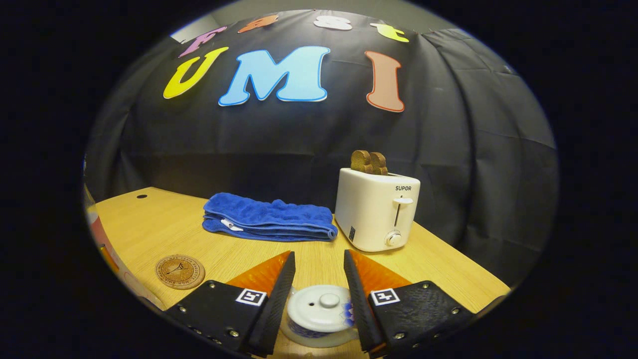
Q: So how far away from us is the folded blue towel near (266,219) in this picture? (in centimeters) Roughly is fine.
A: 32 centimeters
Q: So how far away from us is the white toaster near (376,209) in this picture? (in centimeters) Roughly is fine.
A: 25 centimeters
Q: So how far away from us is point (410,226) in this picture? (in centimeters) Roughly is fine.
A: 26 centimeters
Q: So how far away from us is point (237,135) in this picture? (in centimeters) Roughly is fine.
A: 41 centimeters
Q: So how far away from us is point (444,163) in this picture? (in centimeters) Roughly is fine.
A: 43 centimeters
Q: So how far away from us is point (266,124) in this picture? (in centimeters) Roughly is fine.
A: 41 centimeters
